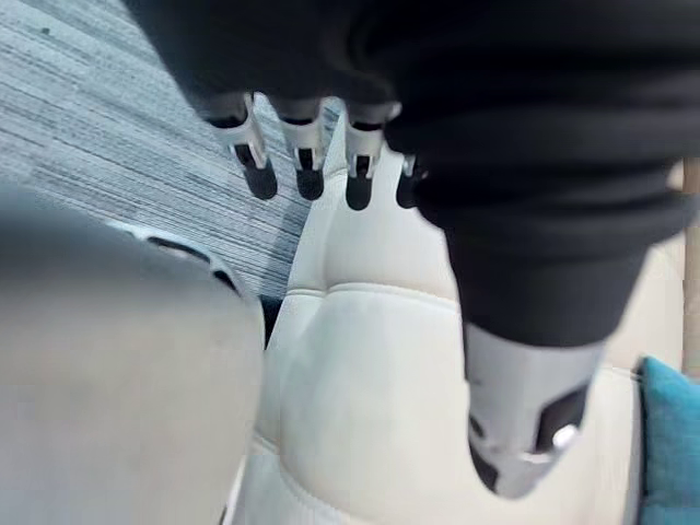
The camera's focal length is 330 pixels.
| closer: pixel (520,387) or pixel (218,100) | Pixel (520,387) |
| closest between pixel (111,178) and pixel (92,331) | Pixel (92,331) |
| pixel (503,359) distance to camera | 0.061 meters |
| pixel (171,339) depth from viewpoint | 0.127 meters |
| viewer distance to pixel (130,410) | 0.117 meters |
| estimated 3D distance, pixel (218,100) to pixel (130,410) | 0.108 meters |
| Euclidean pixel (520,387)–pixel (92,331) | 0.125 meters |
